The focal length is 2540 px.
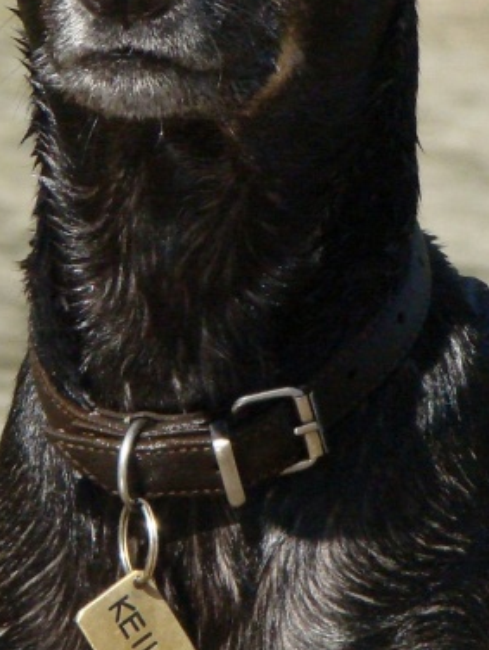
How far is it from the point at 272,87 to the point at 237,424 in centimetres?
50

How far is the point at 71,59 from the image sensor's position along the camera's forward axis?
3540 millimetres

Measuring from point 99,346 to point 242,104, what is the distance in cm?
41

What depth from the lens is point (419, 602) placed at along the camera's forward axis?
345 cm

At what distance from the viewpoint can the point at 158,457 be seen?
138 inches

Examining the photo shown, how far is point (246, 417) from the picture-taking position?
354 centimetres

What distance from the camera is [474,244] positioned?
7925mm

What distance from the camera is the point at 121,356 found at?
3.70 m

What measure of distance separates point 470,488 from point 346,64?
66 cm

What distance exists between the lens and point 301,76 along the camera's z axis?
3.71 m

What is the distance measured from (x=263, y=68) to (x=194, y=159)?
19cm

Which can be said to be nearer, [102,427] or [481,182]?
[102,427]

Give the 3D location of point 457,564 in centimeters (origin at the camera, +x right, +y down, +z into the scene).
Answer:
(29, 32, 348)

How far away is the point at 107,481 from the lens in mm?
3533

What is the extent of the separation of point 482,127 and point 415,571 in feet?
20.6

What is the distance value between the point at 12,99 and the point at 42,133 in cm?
605

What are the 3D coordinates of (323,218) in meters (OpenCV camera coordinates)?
(0.12, -0.15, 3.69)

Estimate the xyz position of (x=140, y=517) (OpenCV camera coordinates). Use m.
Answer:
(-0.14, 0.27, 3.55)

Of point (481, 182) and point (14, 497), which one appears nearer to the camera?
point (14, 497)

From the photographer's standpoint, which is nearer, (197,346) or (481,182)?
(197,346)

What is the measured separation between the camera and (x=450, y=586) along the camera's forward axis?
3.46m
